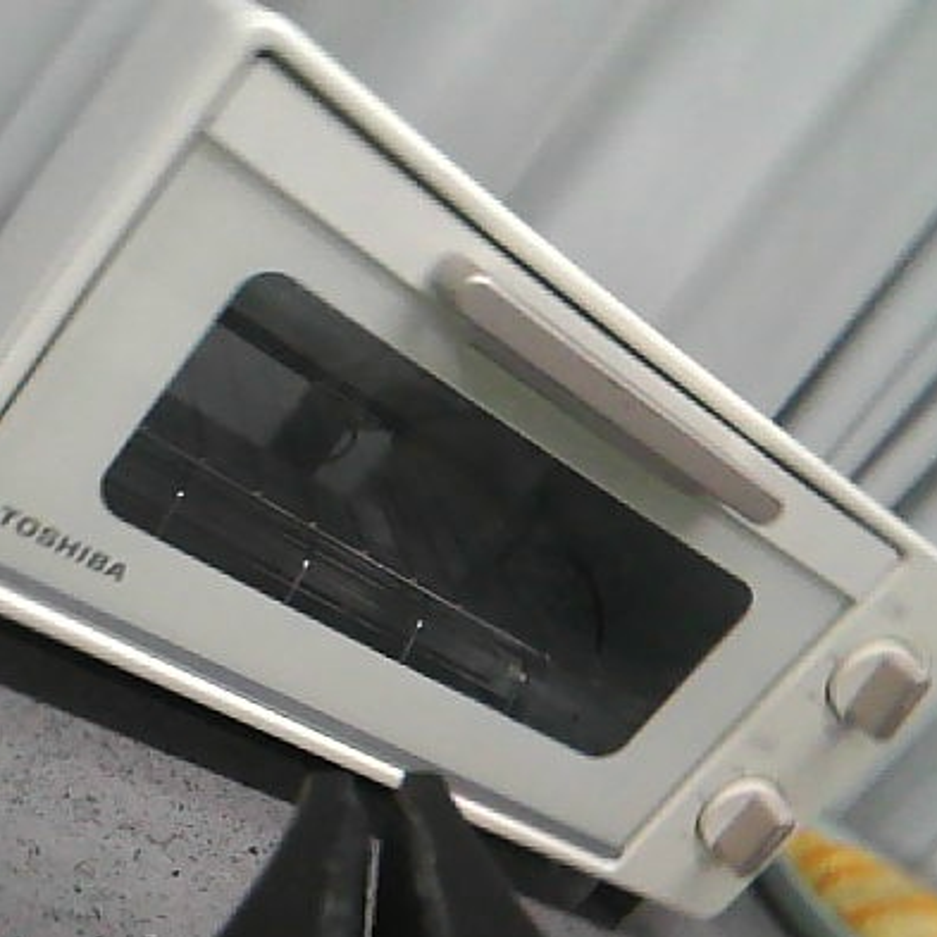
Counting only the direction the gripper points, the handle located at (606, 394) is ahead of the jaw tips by 23.3 cm.
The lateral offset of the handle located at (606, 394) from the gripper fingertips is 6.9 cm right.
